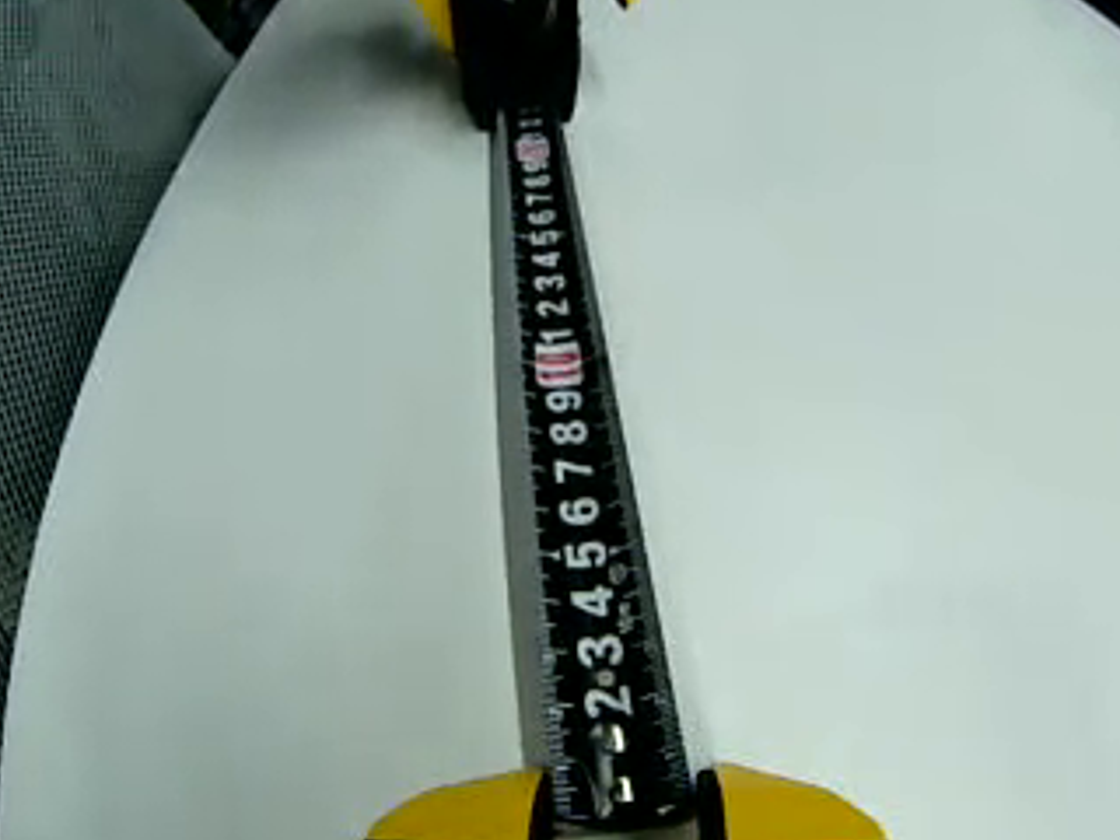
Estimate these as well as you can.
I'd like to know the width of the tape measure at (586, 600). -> approximately 2.5cm
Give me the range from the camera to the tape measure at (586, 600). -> approximately 13.9cm
